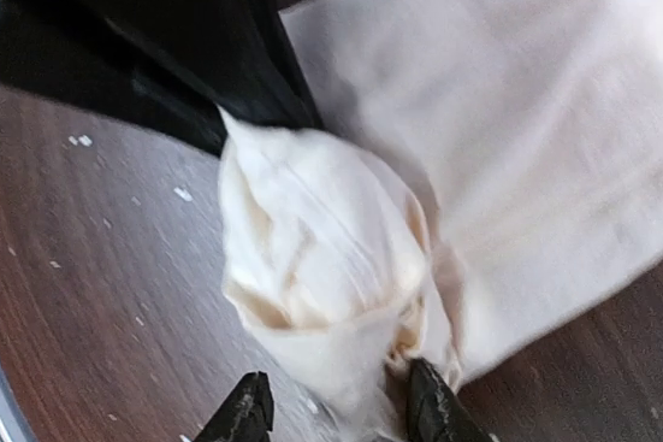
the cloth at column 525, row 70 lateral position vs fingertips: Right: 5 centimetres.
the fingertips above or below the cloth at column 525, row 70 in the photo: Below.
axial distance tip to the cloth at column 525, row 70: 4 centimetres.
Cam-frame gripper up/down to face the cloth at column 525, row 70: Up.
